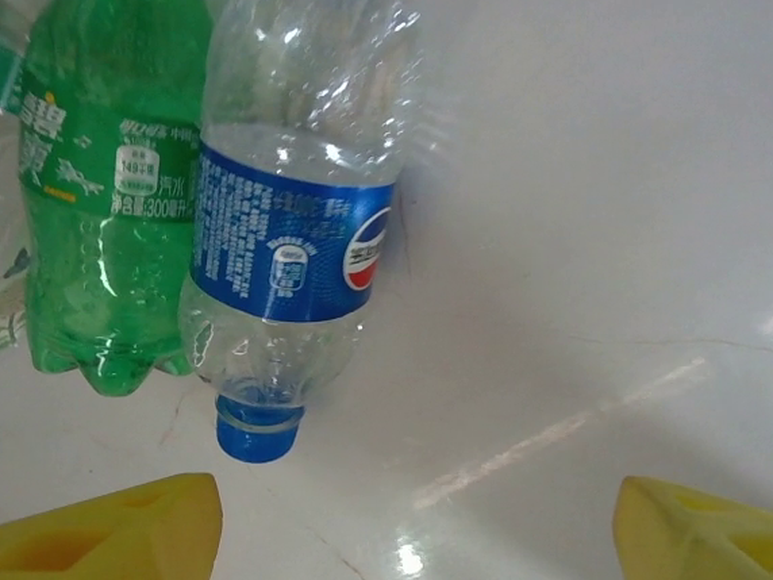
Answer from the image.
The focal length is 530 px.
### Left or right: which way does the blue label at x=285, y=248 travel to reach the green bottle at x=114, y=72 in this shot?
Left

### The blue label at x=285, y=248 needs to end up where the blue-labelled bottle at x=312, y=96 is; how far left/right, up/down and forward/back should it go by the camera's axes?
Right by 0.010 meters / up by 0.034 meters / back by 0.015 meters

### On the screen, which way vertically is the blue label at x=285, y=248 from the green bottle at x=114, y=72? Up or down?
Down

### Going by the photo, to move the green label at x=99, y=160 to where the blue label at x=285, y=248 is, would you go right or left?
Right

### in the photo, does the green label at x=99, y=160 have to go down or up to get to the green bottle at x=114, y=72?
Up

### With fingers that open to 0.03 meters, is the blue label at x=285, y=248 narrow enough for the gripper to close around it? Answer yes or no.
No

